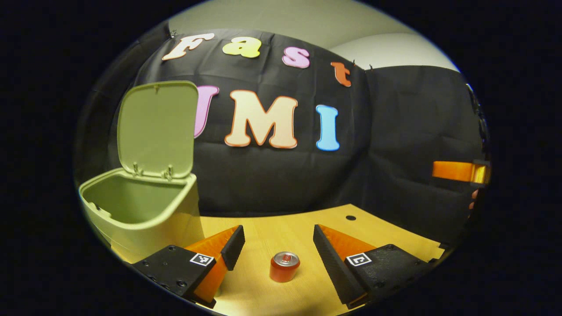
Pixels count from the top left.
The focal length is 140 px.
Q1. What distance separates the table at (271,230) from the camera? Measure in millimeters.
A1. 449 millimeters

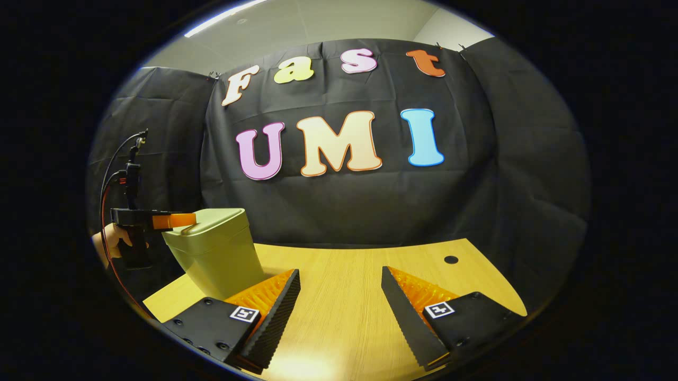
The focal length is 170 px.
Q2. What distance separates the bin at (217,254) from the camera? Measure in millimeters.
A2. 284 millimeters

